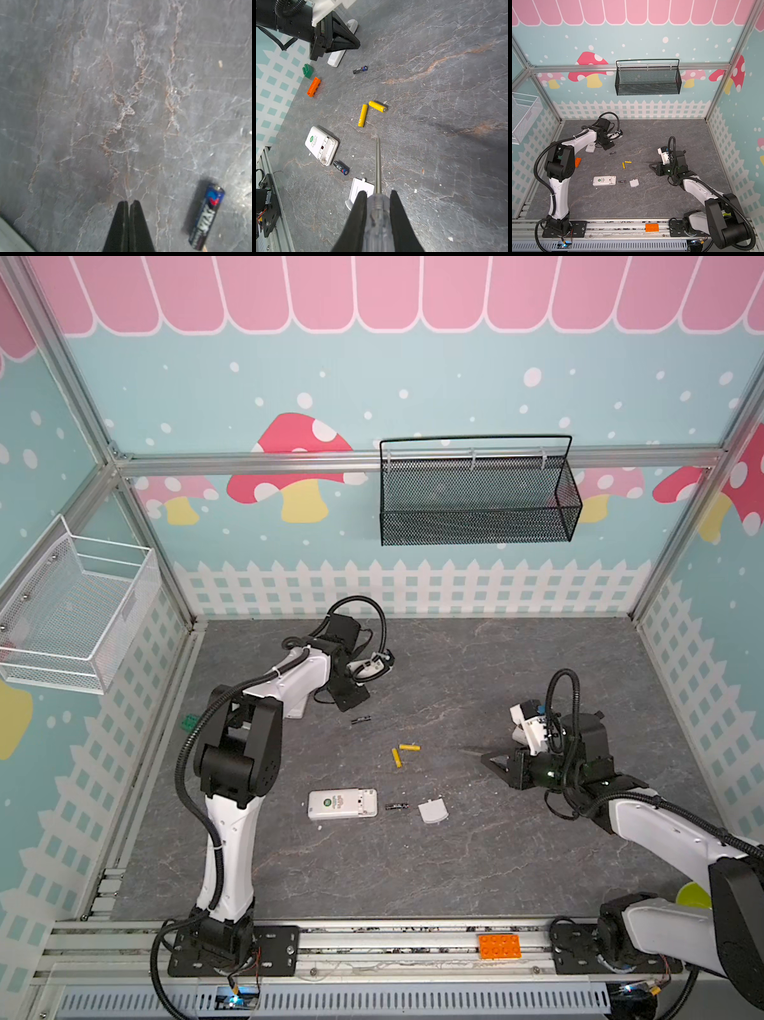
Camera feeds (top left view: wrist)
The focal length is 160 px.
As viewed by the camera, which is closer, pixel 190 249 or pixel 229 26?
pixel 229 26

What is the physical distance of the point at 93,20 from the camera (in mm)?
110

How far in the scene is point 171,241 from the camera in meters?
0.124

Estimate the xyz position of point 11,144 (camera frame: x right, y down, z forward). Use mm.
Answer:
(-98, 15, 142)

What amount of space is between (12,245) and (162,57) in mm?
189

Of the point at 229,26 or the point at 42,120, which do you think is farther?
the point at 42,120

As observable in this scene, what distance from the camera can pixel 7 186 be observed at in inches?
5.95

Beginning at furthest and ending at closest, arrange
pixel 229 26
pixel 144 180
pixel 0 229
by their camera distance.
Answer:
1. pixel 0 229
2. pixel 144 180
3. pixel 229 26

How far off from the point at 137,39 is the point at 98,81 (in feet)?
0.125

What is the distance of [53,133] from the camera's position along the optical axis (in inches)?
5.17

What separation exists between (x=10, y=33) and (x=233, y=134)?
17.6 centimetres

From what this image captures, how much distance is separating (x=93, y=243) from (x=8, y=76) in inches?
5.76

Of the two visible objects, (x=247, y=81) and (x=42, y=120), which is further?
(x=42, y=120)

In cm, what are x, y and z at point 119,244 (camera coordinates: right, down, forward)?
(-0.3, 4.2, 6.4)

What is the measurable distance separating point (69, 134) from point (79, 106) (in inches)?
0.88

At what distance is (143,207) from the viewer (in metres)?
0.125

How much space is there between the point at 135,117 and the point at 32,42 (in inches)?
3.76

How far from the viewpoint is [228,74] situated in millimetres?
98

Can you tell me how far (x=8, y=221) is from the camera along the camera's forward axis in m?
0.158

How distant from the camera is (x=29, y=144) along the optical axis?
13.8 centimetres

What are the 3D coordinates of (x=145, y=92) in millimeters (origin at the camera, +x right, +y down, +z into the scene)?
(13, -22, 110)

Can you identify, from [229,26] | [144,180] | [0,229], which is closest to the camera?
[229,26]

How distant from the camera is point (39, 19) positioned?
0.386 feet
